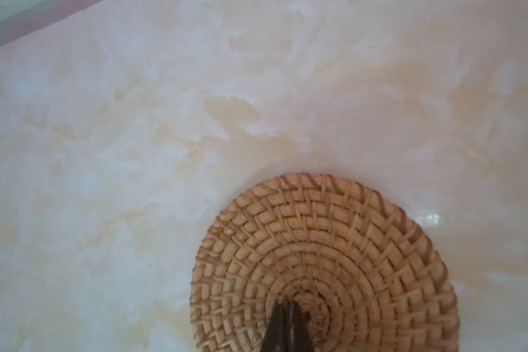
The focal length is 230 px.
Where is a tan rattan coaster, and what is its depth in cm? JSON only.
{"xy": [324, 250], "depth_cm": 9.1}
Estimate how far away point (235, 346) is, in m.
0.100
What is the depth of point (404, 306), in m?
0.085
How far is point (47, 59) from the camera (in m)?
0.135
